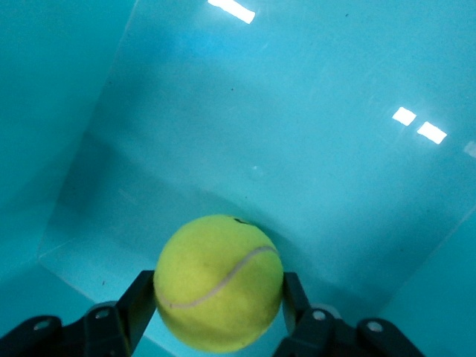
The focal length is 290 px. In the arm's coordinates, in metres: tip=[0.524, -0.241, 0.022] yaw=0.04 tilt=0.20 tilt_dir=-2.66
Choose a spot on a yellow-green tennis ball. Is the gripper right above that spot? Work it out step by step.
Yellow-green tennis ball: at (219, 274)
Spot straight below the gripper: (220, 284)
Gap right in the picture: about 0.007 m
Gap up in the picture: about 0.023 m
Picture right, in the arm's axes = (cos(yaw), sin(yaw)) = (cos(0.04), sin(0.04)) = (0.999, 0.040)
Picture up, in the arm's axes = (-sin(yaw), cos(yaw)) = (-0.040, 0.999)
Move = gap right * picture right + gap up * picture up = 0.007 * (0.999, 0.040) + 0.023 * (-0.040, 0.999) = (0.006, 0.023) m
Goal = tip + move = (0.524, -0.241) + (0.006, 0.023) = (0.530, -0.218) m
Distance to move = sqrt(0.006^2 + 0.023^2) = 0.024 m
Lined up (within 0.02 m)? 0.024 >= 0.02, so no
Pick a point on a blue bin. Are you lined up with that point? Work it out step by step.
Blue bin: at (316, 120)
Spot straight below the gripper: (220, 284)
Gap right in the picture: about 0.051 m
Gap up in the picture: about 0.090 m
Picture right, in the arm's axes = (cos(yaw), sin(yaw)) = (cos(0.04), sin(0.04)) = (0.999, 0.040)
Picture up, in the arm's axes = (-sin(yaw), cos(yaw)) = (-0.040, 0.999)
Move = gap right * picture right + gap up * picture up = 0.051 * (0.999, 0.040) + 0.090 * (-0.040, 0.999) = (0.047, 0.092) m
Goal = tip + move = (0.524, -0.241) + (0.047, 0.092) = (0.571, -0.149) m
Distance to move = sqrt(0.047^2 + 0.092^2) = 0.103 m
Lined up (within 0.02 m)? 0.103 >= 0.02, so no
